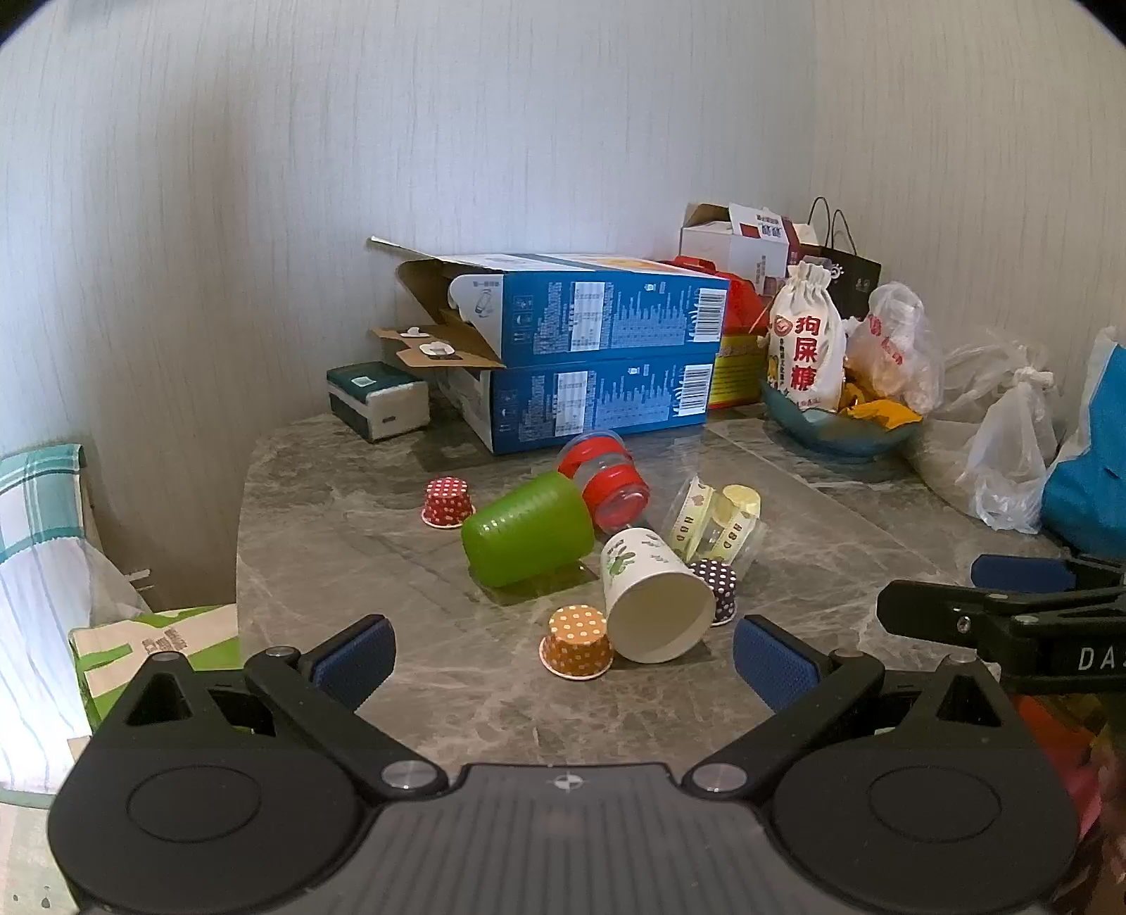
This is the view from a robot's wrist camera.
**Jaw opening for the ribbed green plastic cup in inches? Format: JSON**
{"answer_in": 2.5}

**Length of the ribbed green plastic cup in inches? Format: JSON**
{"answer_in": 3.7}

